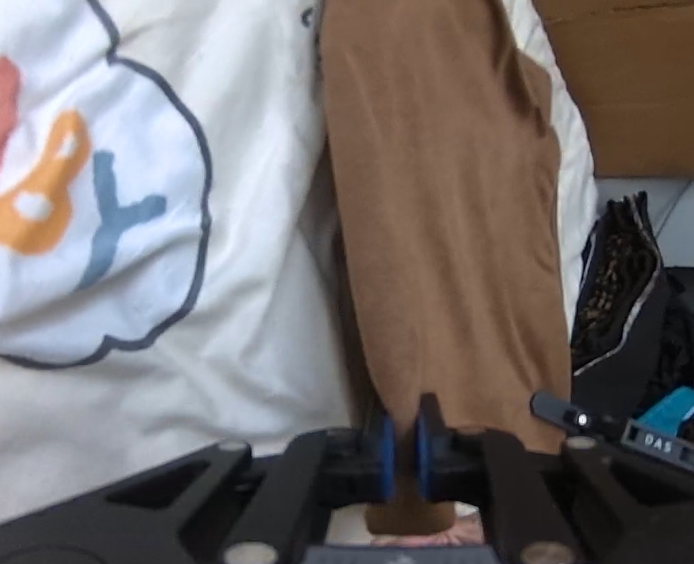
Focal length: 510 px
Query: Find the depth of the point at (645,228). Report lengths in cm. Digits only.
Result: 52.9
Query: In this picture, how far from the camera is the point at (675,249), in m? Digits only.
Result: 0.671
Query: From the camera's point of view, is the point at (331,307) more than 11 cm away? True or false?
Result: true
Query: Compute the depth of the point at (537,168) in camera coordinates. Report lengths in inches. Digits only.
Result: 14.2
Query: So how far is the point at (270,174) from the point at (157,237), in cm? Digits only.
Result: 6.0
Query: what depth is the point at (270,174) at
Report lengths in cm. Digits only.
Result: 20.4
